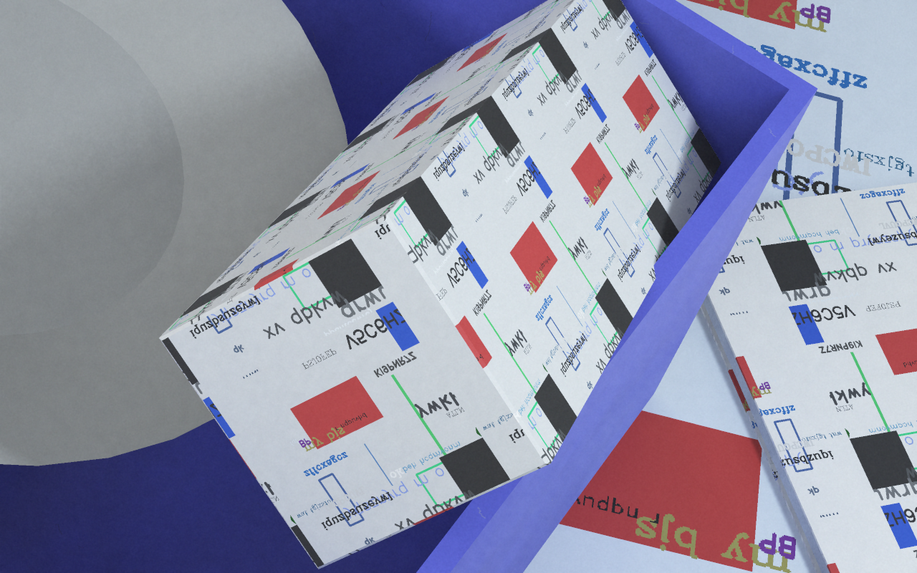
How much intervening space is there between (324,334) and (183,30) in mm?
189

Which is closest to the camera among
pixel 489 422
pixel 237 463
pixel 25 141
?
pixel 489 422

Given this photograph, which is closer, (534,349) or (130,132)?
(534,349)

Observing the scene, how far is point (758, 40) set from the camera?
3.028ft

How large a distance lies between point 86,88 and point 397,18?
0.398 ft

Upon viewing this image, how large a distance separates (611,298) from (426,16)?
18.0 cm

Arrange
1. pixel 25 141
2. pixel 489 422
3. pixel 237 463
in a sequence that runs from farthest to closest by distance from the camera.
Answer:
pixel 237 463 → pixel 25 141 → pixel 489 422

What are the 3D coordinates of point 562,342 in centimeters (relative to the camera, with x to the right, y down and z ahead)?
(2.6, 1.4, 55.6)

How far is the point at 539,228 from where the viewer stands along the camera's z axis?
1.879ft

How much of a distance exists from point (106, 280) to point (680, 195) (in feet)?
0.546

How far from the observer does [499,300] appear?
0.539m

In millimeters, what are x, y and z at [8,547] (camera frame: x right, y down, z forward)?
(-142, 82, 714)

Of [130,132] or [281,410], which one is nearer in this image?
[281,410]

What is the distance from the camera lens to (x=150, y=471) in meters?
0.741

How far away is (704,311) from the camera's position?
2.735 feet

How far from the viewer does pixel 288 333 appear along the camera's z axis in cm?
53.2

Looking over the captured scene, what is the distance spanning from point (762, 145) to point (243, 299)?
0.625ft

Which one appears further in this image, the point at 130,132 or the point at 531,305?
the point at 130,132

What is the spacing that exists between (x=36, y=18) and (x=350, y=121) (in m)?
0.148

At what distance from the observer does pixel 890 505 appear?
79.1 cm

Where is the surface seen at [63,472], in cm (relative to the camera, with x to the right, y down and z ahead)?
(-12.8, 6.0, 73.4)

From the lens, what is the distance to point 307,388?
537mm

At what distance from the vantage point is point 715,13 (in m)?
0.926
